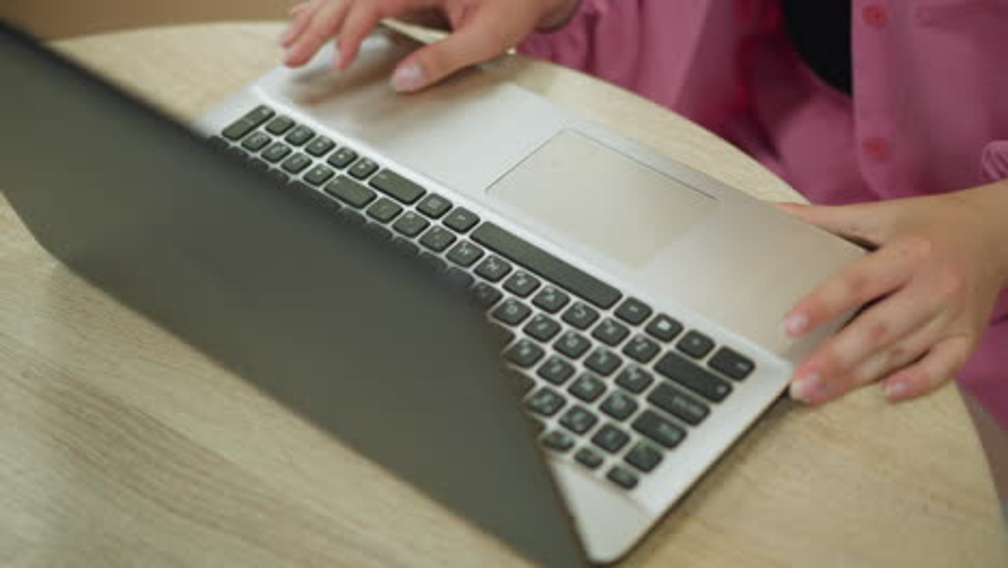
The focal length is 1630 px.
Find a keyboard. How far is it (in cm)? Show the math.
Location: (537, 295)
Edges: (244, 115), (696, 429)
Apparent span = √((696 − 244)² + (429 − 115)²) = 550 px
Actual span ≈ 29.4 cm
Depth = focal length × actual span ÷ apparent span = 1630 × 29.4 ÷ 550 = 87.1 cm
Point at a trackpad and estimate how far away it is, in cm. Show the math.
Location: (604, 199)
Edges: (505, 175), (698, 220)
Apparent span = √((698 − 505)² + (220 − 175)²) = 198 px
Actual span ≈ 11.6 cm
Depth = focal length × actual span ÷ apparent span = 1630 × 11.6 ÷ 198 = 95.5 cm
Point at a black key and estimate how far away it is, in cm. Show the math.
Location: (546, 265)
Edges: (477, 229), (617, 300)
Apparent span = √((617 − 477)² + (300 − 229)²) = 157 px
Actual span ≈ 8.7 cm
Depth = focal length × actual span ÷ apparent span = 1630 × 8.7 ÷ 157 = 90.3 cm
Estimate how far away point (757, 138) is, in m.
1.239
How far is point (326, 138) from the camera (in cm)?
98.4
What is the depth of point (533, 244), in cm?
92.3
